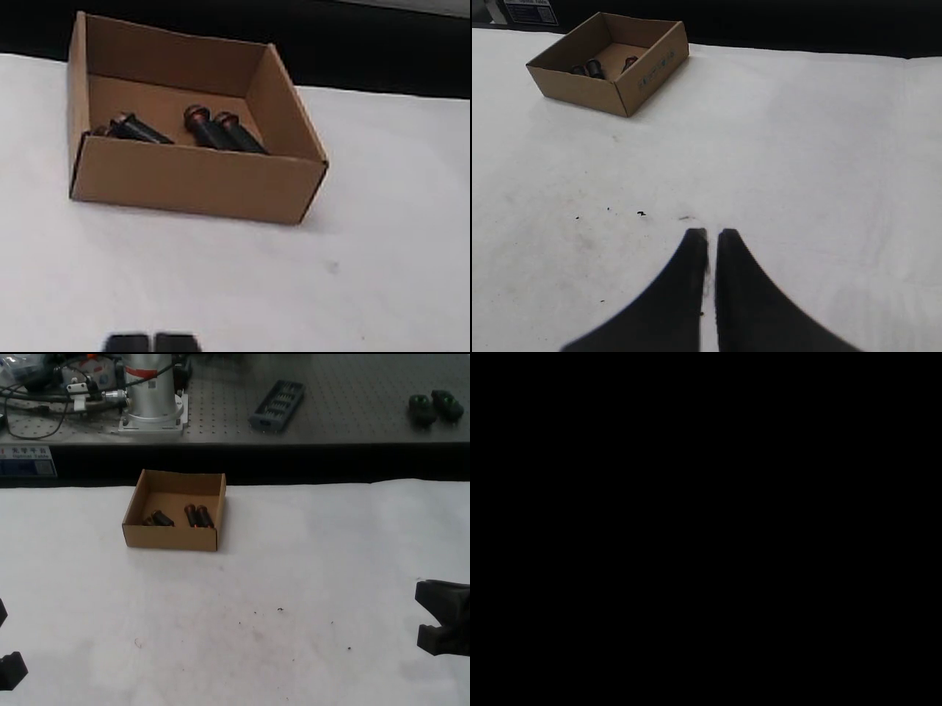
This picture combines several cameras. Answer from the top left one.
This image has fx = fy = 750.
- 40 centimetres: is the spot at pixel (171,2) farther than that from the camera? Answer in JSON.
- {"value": true}
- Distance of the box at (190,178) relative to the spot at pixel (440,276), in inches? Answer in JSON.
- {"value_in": 6.8}
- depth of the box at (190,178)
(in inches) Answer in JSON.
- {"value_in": 17.7}
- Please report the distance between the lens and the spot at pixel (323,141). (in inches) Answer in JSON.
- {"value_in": 23.2}
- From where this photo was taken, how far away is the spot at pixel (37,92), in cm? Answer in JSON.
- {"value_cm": 52.7}
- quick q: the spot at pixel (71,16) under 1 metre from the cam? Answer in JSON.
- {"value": true}
